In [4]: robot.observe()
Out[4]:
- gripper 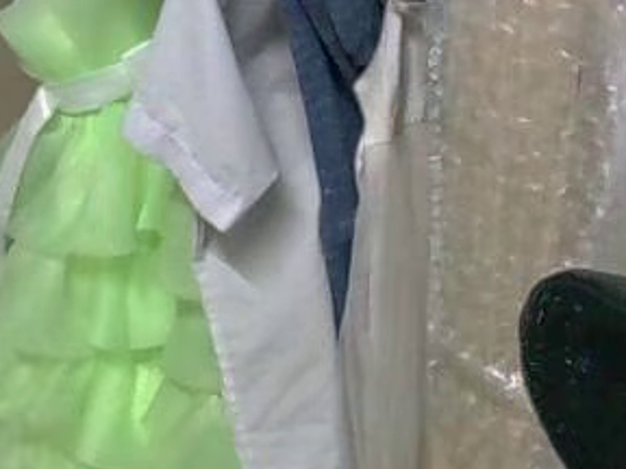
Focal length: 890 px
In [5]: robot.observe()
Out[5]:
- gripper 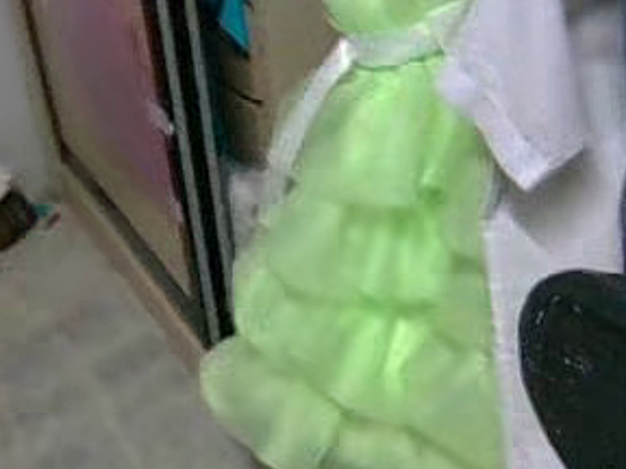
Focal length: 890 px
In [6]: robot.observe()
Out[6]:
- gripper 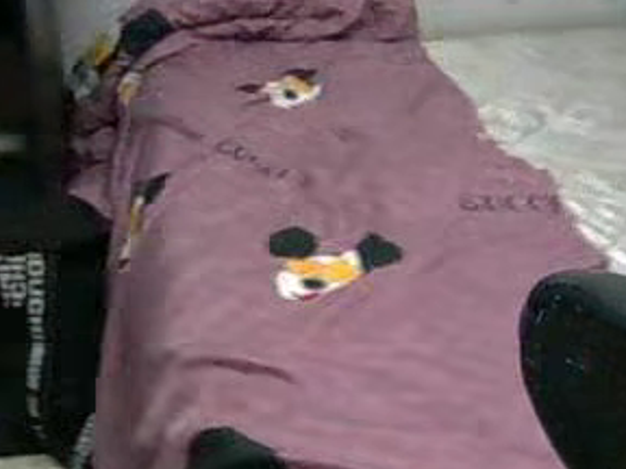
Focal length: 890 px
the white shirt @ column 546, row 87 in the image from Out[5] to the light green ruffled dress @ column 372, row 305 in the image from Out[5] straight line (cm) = 30.1
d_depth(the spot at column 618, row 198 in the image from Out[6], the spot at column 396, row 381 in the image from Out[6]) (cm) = 28.0
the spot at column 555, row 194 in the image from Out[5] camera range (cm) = 64.7
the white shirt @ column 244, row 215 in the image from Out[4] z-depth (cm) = 62.8
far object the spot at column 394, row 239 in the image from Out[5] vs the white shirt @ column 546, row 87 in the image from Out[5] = spot at column 394, row 239 in the image from Out[5]
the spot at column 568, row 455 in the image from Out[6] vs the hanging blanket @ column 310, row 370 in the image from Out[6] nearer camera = spot at column 568, row 455 in the image from Out[6]
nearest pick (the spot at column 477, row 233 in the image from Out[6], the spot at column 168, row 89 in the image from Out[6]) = spot at column 477, row 233 in the image from Out[6]
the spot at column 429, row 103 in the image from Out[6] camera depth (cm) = 112.8
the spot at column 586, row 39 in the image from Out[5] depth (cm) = 61.3
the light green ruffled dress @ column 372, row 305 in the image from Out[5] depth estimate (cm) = 82.7
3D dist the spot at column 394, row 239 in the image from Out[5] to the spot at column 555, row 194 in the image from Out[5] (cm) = 18.8
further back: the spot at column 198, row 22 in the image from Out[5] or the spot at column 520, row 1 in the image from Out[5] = spot at column 198, row 22 in the image from Out[5]
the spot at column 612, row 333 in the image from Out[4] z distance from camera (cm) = 8.9
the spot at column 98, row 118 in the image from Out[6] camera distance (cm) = 128.5
